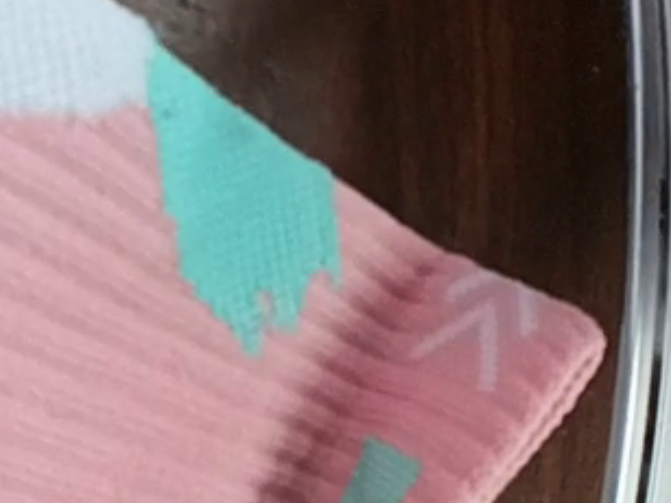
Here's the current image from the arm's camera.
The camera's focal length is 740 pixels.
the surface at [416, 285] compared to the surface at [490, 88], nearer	the surface at [416, 285]
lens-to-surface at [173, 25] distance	4 inches
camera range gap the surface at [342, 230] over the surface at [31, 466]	1 inch
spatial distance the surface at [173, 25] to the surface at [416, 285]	2 inches
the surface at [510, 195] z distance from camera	5 inches
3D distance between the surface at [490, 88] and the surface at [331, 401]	3 inches
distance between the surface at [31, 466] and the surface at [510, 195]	4 inches
